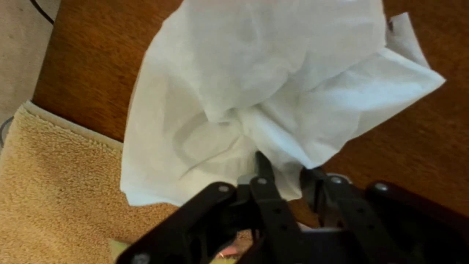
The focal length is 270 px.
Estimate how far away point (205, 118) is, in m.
0.158
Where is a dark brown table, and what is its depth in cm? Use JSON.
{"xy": [91, 73], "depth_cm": 17.3}
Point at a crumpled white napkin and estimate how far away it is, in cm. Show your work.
Pixel: (256, 73)
Edge pixels: (129, 103), (414, 103)
Span in the image = 414 - 129 = 285 px
Real span ~ 16.2 cm
Depth = focal length * real span / span in the image = 270 * 16.2 / 285 = 15.3 cm
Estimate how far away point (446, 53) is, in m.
0.152
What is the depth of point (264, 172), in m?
0.140
